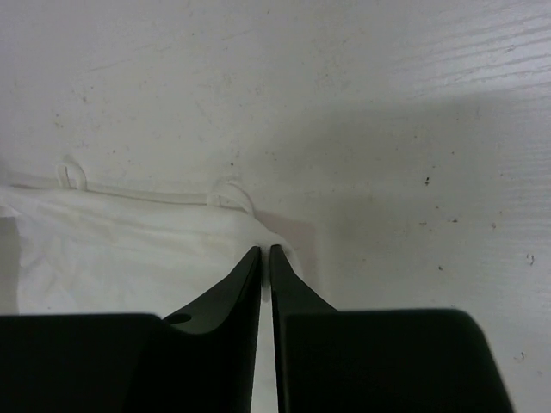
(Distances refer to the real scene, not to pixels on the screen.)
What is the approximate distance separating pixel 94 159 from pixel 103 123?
0.032m

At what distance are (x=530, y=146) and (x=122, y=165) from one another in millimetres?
237

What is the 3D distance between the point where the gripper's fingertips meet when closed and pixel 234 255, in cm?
6.6

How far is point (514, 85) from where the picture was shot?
123mm

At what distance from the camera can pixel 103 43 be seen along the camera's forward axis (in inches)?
8.71

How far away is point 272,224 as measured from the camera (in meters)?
0.191

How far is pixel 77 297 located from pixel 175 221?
177 millimetres

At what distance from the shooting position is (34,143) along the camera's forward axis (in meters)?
0.292

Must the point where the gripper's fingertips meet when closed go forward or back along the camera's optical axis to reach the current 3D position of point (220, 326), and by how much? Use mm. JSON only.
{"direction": "back", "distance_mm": 83}

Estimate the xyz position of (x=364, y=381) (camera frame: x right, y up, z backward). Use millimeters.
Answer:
(8, -15, -30)

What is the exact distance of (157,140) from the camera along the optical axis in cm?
21.8

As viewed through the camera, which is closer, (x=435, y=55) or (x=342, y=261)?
(x=435, y=55)

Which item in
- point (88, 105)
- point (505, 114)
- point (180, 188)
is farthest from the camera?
point (88, 105)

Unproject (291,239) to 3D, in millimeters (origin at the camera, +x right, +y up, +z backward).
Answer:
(8, -17, -187)

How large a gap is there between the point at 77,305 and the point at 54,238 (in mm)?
70

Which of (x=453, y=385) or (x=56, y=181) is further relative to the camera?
(x=56, y=181)

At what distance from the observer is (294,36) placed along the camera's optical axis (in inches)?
6.25

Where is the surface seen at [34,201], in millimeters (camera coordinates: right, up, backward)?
(-217, 7, -299)

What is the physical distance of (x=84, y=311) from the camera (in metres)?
0.322

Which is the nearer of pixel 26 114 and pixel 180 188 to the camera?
pixel 180 188

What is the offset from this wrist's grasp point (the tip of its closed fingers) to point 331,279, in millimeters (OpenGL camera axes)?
(34, -18, -32)

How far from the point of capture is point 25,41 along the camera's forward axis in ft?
0.863

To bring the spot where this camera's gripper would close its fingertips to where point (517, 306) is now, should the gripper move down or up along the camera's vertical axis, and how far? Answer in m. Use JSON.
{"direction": "down", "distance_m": 0.022}

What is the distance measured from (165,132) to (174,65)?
4.1cm

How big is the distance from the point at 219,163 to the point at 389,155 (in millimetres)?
97

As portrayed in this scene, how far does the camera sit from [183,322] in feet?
0.235

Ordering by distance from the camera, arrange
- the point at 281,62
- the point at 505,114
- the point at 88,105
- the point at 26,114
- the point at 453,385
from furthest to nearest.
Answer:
the point at 26,114 > the point at 88,105 > the point at 281,62 > the point at 505,114 > the point at 453,385
